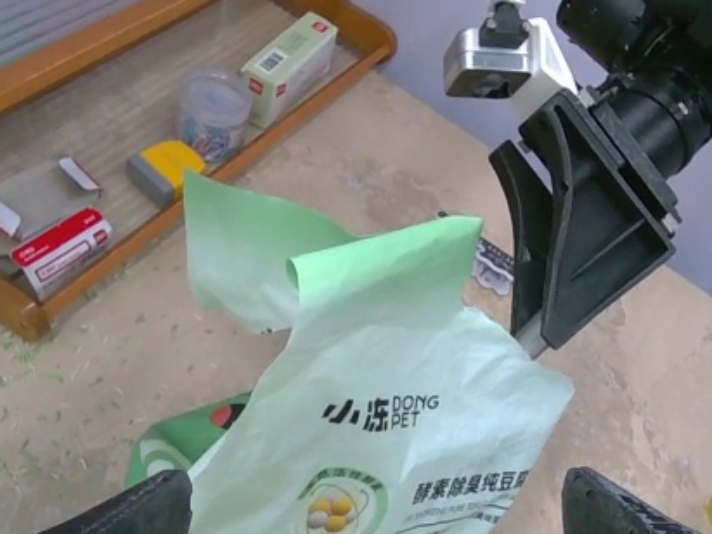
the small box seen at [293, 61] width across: 52 mm
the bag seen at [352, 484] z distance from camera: 277 mm
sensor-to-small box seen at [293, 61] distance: 601 mm
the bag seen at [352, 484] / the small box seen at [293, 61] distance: 465 mm
